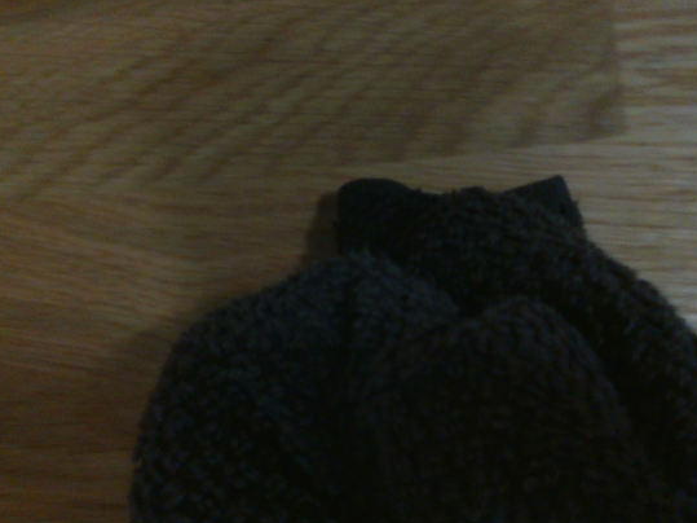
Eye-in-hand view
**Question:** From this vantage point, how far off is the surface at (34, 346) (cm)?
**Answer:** 19.8

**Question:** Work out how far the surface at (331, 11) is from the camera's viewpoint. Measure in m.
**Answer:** 0.211

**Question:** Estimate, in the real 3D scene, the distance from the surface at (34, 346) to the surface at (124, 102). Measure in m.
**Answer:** 0.067

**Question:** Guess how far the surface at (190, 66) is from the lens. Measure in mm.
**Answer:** 209

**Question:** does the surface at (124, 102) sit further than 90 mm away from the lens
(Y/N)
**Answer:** Y.

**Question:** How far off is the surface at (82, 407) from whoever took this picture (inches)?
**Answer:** 7.7

